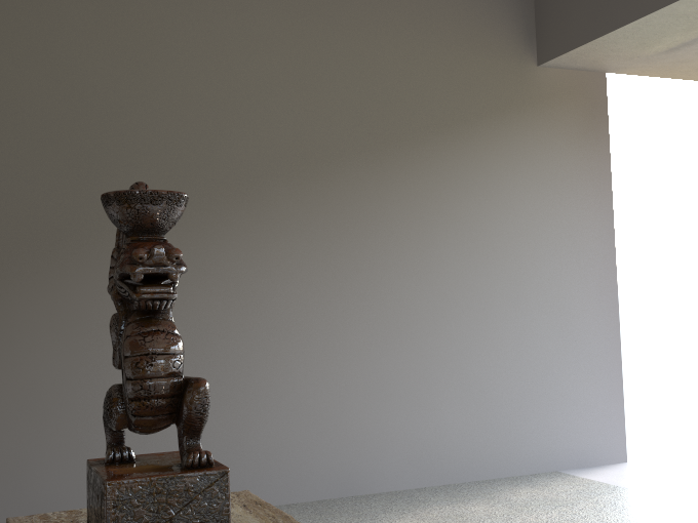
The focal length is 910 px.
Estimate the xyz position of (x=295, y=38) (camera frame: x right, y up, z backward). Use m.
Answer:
(-0.28, 1.15, -4.67)

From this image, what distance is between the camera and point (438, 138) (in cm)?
495

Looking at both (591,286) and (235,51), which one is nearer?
(235,51)

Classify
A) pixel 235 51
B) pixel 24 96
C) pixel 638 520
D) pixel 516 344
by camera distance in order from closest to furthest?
pixel 638 520
pixel 24 96
pixel 235 51
pixel 516 344

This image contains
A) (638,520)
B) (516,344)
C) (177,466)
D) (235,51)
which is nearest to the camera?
(177,466)

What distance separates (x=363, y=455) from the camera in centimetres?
466

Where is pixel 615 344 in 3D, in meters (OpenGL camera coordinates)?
(1.56, -0.48, -5.30)

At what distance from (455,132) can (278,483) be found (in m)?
2.08

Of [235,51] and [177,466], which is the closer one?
[177,466]

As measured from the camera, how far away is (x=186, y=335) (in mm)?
4367

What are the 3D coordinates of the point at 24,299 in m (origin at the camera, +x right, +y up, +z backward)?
(-1.44, -0.17, -4.11)

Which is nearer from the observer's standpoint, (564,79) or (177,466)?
(177,466)

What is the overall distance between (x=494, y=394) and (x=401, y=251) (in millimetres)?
946

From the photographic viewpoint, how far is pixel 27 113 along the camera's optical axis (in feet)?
13.7

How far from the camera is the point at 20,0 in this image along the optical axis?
13.7ft

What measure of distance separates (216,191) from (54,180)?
2.44 ft

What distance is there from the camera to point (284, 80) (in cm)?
464

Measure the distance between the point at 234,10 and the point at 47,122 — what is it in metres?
1.08

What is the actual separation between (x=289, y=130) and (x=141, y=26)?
87cm

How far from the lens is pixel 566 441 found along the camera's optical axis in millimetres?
5124

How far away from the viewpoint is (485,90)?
5.08 m

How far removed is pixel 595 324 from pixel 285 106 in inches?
86.4

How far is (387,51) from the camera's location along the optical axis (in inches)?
192
